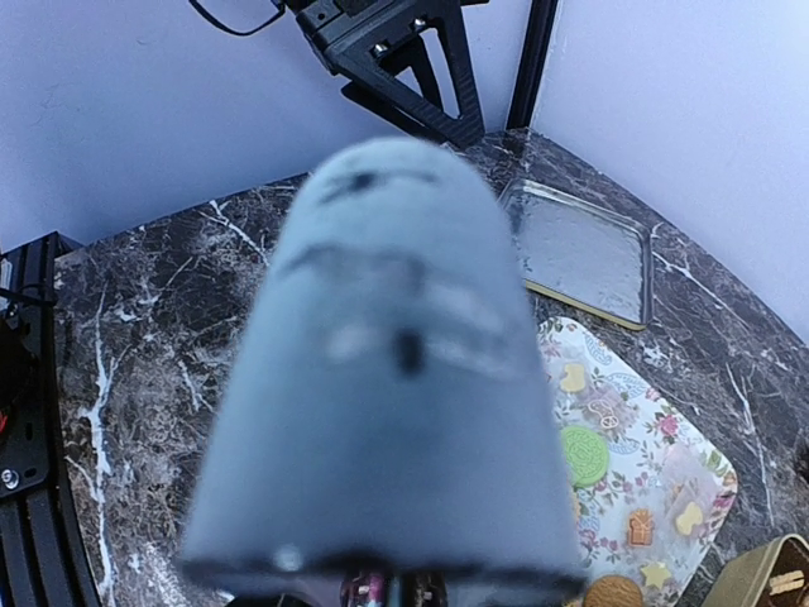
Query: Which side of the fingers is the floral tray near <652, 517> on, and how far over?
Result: 6.8 inches to the right
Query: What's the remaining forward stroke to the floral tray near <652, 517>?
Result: Roughly 3.4 inches
